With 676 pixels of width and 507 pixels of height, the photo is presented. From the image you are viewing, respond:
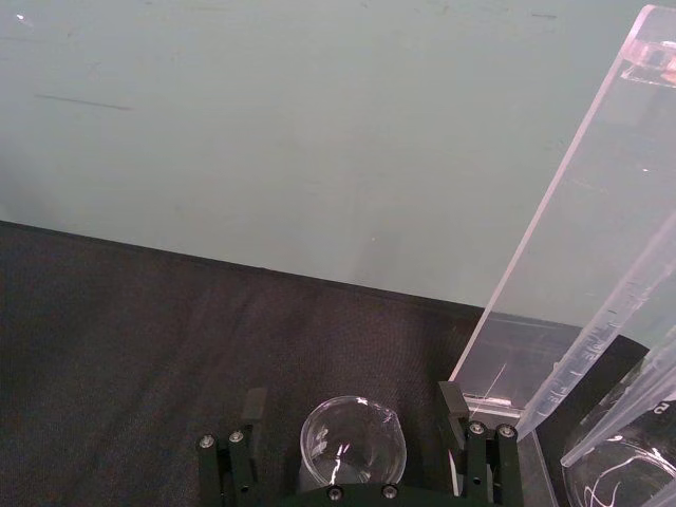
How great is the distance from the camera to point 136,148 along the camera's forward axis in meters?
0.530

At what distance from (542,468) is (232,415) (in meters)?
0.151

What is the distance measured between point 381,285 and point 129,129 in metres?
0.400

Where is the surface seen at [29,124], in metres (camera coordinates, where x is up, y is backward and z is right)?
(0.167, -0.526, -0.392)

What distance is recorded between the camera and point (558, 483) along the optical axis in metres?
0.194

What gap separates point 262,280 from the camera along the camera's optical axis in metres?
0.279

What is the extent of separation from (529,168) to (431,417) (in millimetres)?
360

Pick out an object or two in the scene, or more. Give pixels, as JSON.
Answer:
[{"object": "tall clear acrylic rack", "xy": [592, 210]}, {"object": "graduated glass tube", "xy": [603, 336]}, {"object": "small glass beaker", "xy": [351, 440]}]

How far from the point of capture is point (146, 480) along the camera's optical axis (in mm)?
176

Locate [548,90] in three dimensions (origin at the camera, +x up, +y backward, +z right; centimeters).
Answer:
(16.7, -42.0, 21.6)

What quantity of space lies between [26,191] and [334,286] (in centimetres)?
55.7

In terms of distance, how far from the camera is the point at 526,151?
46.3 cm

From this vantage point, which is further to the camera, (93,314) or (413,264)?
(413,264)

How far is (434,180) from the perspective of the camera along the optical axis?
0.502 metres

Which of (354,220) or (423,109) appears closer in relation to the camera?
(423,109)

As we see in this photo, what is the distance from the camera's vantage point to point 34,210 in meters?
0.618

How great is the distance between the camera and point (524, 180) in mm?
485

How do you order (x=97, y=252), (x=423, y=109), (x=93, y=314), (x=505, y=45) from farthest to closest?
1. (x=423, y=109)
2. (x=505, y=45)
3. (x=97, y=252)
4. (x=93, y=314)
